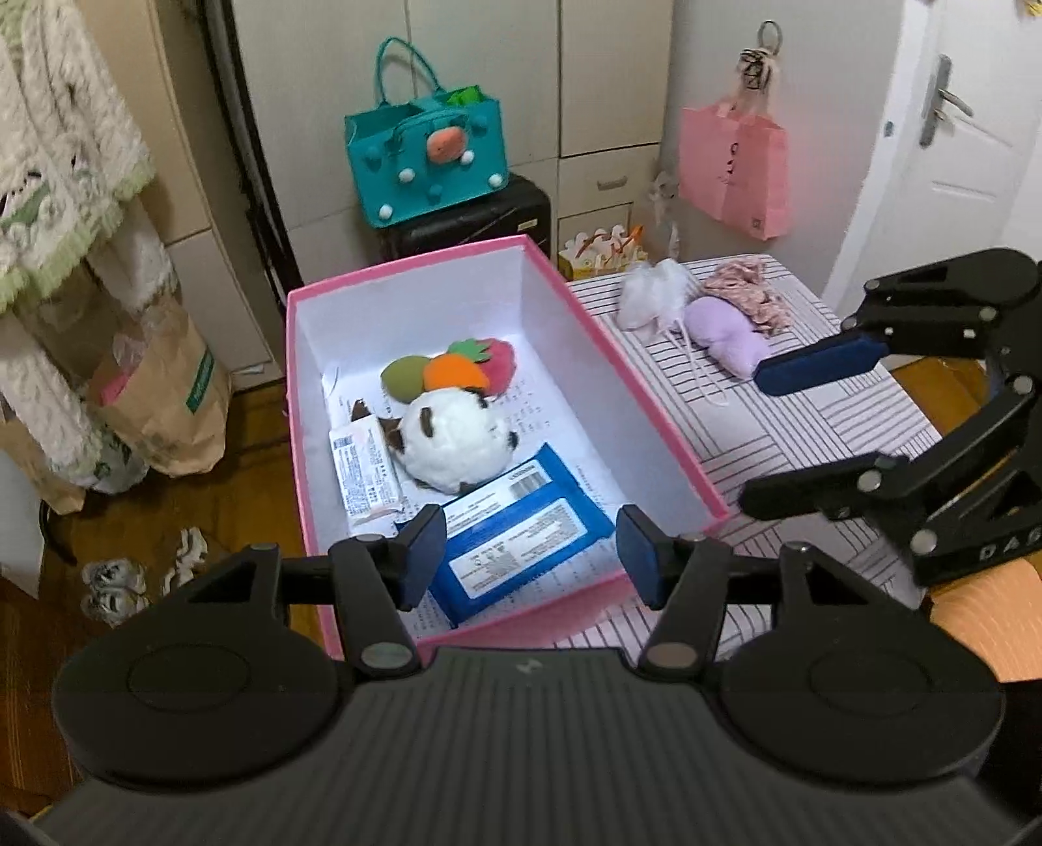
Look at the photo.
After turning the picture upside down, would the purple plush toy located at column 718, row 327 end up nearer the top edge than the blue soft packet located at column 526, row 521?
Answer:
No
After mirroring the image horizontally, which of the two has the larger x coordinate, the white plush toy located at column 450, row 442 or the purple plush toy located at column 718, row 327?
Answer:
The white plush toy
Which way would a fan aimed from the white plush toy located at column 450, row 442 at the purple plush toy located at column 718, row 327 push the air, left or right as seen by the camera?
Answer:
Right
